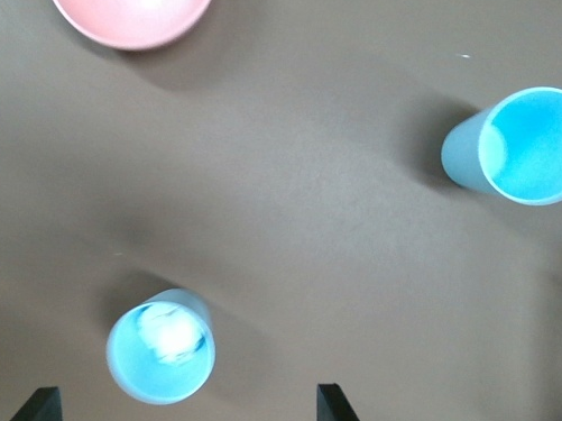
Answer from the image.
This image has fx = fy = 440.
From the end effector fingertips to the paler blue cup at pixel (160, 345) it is two hundred thirteen millimetres.
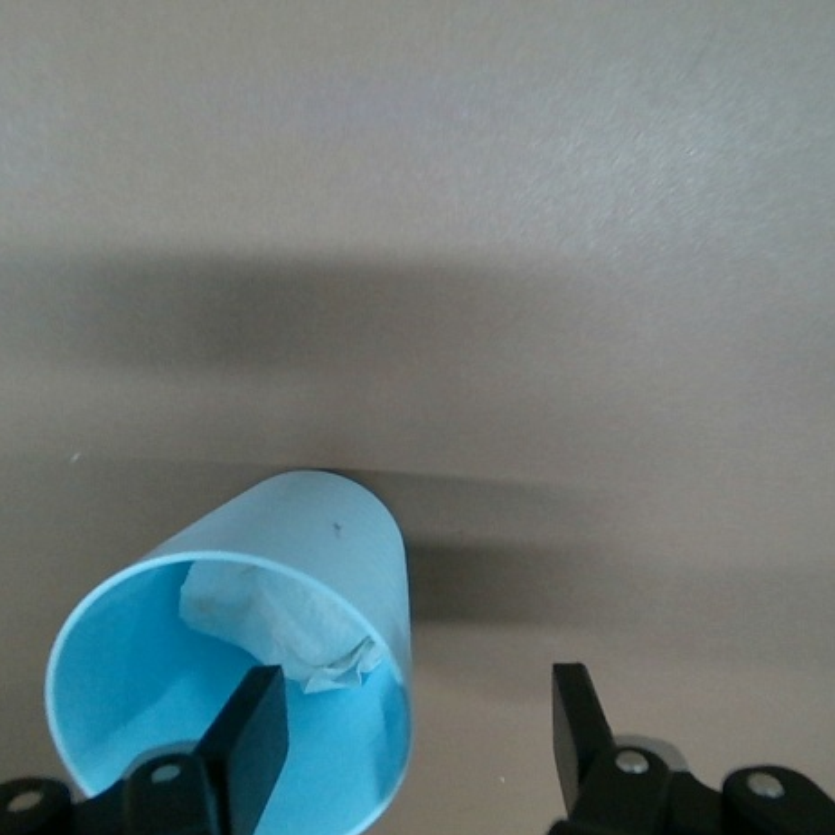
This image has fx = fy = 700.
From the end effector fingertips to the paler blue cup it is seventy-one millimetres.
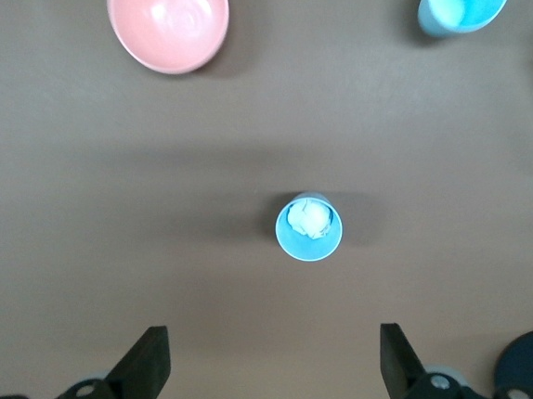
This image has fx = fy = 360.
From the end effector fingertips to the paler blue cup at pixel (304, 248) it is two hundred eighty-two millimetres.
